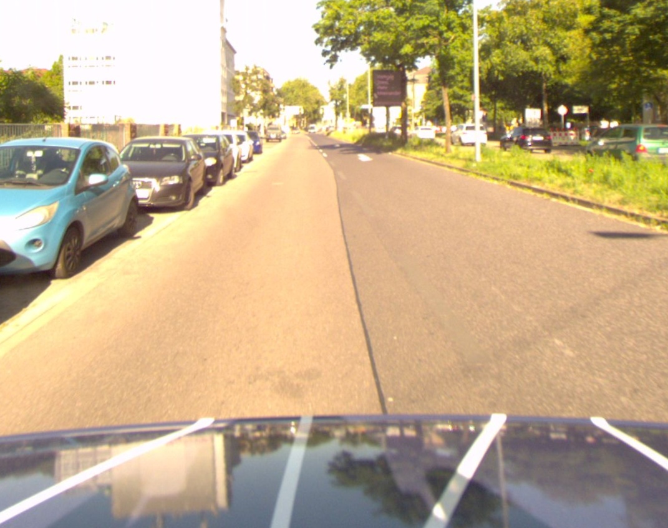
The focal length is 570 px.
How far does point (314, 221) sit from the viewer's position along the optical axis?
33.4ft

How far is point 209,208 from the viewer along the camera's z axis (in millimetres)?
12139

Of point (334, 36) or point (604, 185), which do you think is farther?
point (334, 36)

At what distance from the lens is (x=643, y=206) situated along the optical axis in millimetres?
8794

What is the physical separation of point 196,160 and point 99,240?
485 centimetres

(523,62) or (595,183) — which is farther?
(523,62)

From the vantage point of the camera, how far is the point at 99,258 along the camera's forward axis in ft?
25.4

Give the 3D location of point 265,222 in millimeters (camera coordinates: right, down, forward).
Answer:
(-1221, -745, 10126)

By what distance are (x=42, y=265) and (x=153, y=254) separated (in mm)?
2223

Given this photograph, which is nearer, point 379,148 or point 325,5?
point 325,5

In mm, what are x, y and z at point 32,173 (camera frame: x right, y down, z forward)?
(-4061, -1194, 7383)

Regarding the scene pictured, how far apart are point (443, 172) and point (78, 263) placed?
13.7 meters

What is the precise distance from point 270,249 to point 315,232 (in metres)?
1.44

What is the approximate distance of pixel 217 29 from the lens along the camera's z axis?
7021 centimetres

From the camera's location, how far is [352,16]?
27.6 meters

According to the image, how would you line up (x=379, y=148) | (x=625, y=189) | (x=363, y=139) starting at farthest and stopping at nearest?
(x=363, y=139) > (x=379, y=148) > (x=625, y=189)

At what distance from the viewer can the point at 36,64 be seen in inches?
1276

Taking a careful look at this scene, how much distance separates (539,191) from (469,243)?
4.86m

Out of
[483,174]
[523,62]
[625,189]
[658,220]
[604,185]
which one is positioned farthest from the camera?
[523,62]

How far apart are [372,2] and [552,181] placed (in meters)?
19.5

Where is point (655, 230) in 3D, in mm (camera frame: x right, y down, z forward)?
(4360, -505, 8019)

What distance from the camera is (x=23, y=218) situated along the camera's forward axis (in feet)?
18.7

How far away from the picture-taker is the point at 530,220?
959cm
